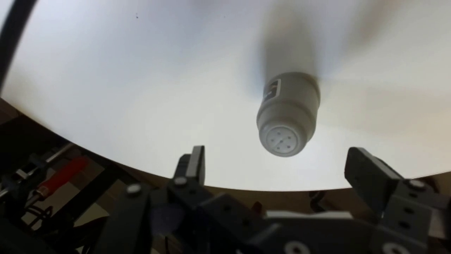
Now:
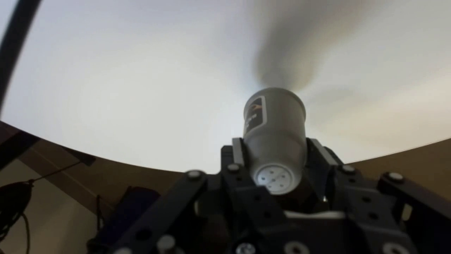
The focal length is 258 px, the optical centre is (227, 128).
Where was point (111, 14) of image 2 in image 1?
[197, 29]
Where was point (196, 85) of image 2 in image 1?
hidden
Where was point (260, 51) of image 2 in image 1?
[357, 35]
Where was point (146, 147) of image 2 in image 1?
[231, 165]
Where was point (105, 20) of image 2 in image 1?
[192, 36]
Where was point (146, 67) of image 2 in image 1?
[231, 76]
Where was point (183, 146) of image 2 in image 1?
[270, 158]
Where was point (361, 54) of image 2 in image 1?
out of view
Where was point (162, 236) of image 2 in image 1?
on the gripper
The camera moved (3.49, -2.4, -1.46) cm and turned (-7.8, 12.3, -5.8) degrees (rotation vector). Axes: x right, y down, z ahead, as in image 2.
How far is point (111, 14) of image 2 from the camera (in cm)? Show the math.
Same point in image 1: (197, 29)
Lens distortion: small
With the camera's turn undone = (197, 29) rotated by (7.8, -12.3, 5.8) degrees = (148, -26)
Parallax in y = -26 - 14 = -40 px
Pixels from centre = -26 - 128 = -154 px
Depth = (focal length · move down - pixels from centre · move ahead) / parallax = (258 · (-2.4) - (-154) · (-1.46)) / (-40) = (-619.2 - 224.84) / (-40) = -844.04 / (-40) = 21.1 cm
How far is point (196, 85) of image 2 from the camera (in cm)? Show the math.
Same point in image 1: hidden, so can't triangulate
Depth by eye ≈ 23.9 cm
